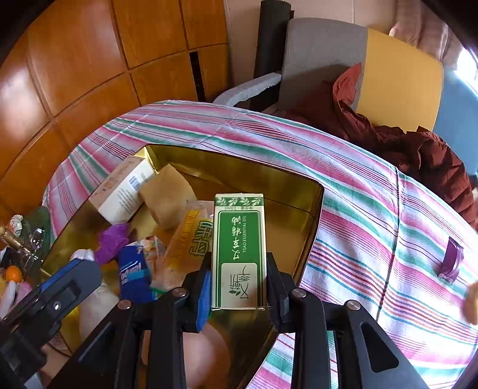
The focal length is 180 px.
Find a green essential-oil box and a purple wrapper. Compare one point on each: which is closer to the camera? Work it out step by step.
Green essential-oil box: pixel (238, 285), depth: about 9.4 cm
Purple wrapper: pixel (113, 238), depth: about 17.1 cm
Comparison: 9.4 < 17.1
Answer: green essential-oil box
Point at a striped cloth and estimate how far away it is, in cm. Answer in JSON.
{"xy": [379, 249], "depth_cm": 16.4}
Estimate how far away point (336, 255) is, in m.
0.17
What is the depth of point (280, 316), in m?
0.07
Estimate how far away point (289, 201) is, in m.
0.21
